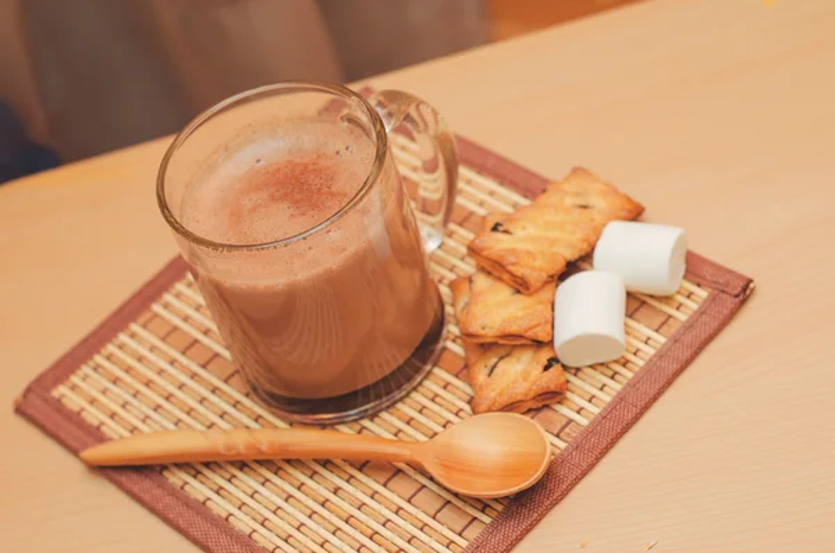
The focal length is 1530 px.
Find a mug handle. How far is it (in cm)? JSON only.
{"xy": [422, 159], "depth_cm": 59.0}
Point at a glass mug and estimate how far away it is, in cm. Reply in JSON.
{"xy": [316, 241], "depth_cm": 52.4}
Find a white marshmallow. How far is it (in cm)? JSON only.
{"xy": [589, 318], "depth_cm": 55.6}
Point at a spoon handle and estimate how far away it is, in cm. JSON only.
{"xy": [244, 447], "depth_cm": 56.3}
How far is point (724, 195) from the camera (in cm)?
60.8
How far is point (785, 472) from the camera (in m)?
0.524
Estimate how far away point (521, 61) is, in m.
0.692
